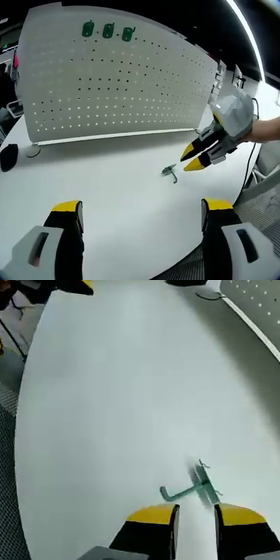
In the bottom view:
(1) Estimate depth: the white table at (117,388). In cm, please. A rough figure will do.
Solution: Maybe 22 cm.
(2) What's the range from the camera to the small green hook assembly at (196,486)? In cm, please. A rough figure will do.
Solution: Estimated at 16 cm.
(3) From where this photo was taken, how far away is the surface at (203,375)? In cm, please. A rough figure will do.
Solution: The camera is 22 cm from the surface at (203,375).
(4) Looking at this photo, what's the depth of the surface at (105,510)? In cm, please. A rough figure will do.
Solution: Maybe 15 cm.
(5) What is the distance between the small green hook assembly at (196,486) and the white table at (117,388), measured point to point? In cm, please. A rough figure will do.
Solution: That's roughly 13 cm.
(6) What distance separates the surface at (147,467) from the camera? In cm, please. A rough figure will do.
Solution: The surface at (147,467) sits about 17 cm away.
